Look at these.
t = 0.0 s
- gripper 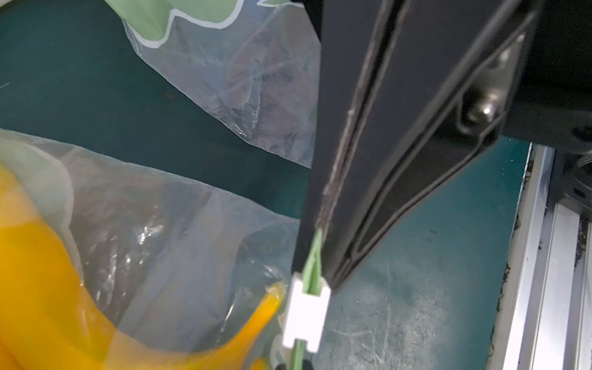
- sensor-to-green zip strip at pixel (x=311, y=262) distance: 7.5 centimetres
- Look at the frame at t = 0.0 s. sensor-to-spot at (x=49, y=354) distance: 12.3 centimetres
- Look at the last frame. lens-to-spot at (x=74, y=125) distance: 19.9 centimetres
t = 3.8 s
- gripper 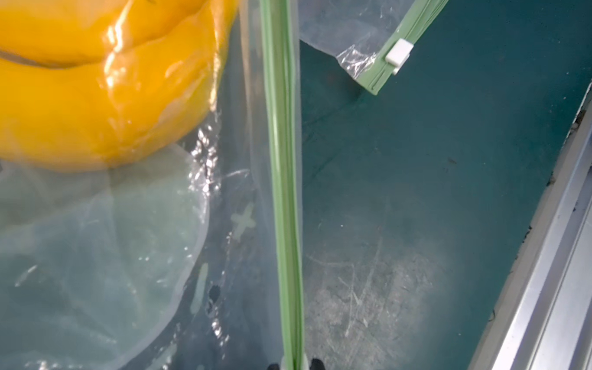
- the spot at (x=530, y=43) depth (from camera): 20.3 centimetres
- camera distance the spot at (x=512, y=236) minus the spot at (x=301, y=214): 2.7 centimetres
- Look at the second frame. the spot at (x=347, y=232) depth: 14.0 centimetres
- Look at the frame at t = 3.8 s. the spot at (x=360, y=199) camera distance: 14.6 centimetres
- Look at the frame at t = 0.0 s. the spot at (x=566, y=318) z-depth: 20.4 centimetres
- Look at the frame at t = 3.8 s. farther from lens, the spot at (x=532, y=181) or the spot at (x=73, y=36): The spot at (x=532, y=181)
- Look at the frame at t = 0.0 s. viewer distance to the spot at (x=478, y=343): 18.7 centimetres
